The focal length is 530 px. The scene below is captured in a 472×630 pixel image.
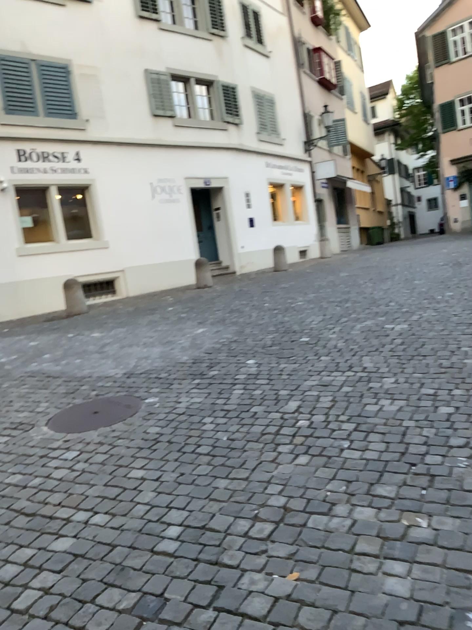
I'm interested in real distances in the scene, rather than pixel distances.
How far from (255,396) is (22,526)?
189 cm

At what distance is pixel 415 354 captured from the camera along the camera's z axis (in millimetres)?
4316

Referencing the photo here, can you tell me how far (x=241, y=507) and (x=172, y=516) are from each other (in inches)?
13.0

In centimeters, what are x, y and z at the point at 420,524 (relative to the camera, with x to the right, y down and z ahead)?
(76, 88, 215)

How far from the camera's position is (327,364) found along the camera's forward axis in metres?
4.49

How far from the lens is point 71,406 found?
14.4ft

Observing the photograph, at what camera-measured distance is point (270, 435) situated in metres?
3.26

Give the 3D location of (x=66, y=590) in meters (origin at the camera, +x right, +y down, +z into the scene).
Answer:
(-0.67, 1.12, 2.09)

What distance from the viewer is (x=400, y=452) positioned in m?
2.76

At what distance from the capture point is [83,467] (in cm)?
319

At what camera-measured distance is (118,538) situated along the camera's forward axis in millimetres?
2396

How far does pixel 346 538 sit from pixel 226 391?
7.17 ft

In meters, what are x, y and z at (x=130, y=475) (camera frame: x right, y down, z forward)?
(-0.59, 0.95, 2.99)

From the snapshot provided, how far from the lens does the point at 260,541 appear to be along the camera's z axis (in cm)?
221

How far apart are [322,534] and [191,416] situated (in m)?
1.76

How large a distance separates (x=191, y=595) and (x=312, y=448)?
1.25m

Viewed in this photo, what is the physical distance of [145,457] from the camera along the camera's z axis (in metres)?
3.20
